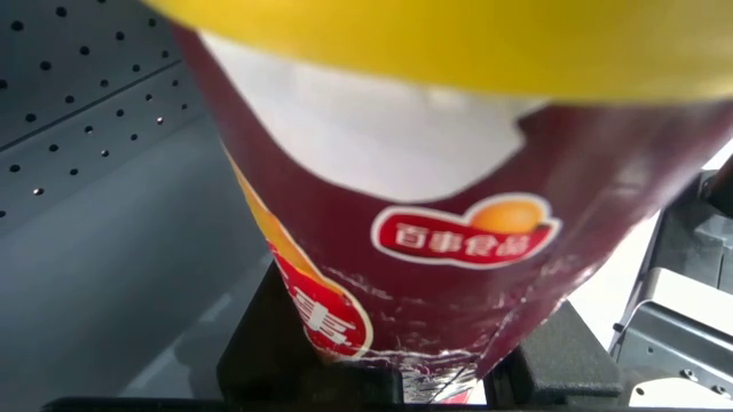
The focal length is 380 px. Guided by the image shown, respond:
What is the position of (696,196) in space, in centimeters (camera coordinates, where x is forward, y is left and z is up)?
(50.3, -45.6, 1.7)

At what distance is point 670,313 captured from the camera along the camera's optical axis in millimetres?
390

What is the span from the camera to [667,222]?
47.4 centimetres

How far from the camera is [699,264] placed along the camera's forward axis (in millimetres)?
440

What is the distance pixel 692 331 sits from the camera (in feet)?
1.250

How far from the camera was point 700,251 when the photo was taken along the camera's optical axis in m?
0.452

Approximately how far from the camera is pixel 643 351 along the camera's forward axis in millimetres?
399

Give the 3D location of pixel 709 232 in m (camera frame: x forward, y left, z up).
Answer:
(0.468, -0.441, -0.031)

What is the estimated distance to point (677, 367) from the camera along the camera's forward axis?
0.384m

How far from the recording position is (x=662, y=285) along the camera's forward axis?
0.410 metres

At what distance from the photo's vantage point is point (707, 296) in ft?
1.299
